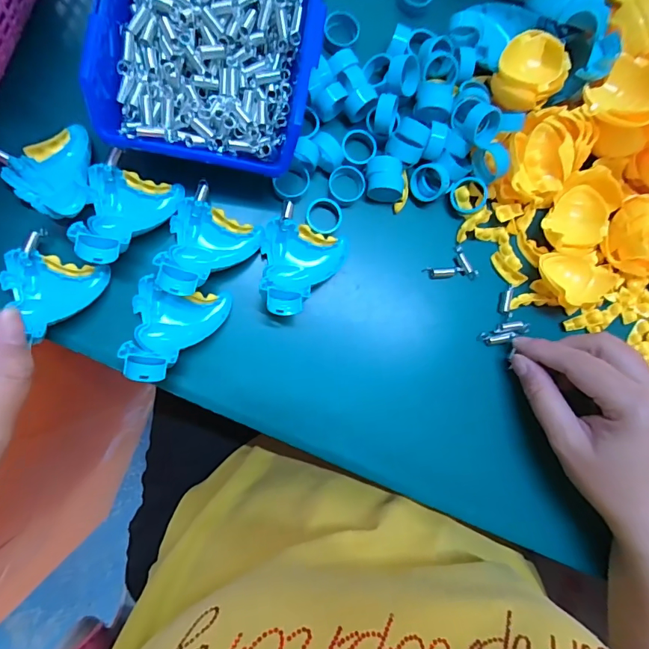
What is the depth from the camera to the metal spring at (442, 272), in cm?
31.4
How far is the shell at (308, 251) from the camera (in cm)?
28.9
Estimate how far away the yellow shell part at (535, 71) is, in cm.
30.3
